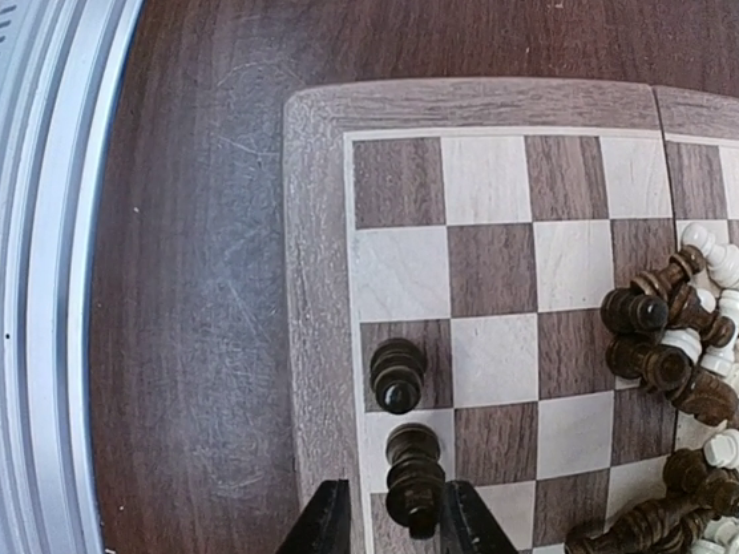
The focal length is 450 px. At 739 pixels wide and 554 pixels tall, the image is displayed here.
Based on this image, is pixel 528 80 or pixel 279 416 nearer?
pixel 528 80

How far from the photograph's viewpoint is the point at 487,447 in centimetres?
14.4

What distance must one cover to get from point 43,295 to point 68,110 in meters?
0.091

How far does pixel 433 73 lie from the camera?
6.73 inches

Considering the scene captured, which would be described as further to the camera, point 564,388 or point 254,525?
point 254,525

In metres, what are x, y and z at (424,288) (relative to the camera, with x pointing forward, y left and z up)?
(0.146, -0.018, -0.004)

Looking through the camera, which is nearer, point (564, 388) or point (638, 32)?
point (564, 388)

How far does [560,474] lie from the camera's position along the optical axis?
143 millimetres

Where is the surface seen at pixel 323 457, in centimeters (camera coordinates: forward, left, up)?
(14.8, 1.6, -6.3)

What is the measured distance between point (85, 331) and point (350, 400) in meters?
0.128

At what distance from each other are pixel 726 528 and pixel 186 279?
0.248 meters

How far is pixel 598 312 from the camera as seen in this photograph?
143 mm

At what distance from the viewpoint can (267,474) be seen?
0.173m

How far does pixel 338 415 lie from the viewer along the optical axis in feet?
0.485

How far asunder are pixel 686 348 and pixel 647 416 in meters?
0.032

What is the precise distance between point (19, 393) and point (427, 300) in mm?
210

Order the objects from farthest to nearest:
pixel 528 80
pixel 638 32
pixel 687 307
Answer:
pixel 638 32, pixel 528 80, pixel 687 307

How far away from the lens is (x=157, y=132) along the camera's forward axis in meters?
0.177

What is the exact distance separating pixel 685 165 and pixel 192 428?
227mm

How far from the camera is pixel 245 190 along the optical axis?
17.5 cm

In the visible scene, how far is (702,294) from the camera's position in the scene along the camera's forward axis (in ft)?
0.429

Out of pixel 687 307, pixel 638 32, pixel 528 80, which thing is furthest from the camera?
pixel 638 32

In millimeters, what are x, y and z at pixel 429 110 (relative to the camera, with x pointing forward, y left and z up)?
(147, -20, 57)
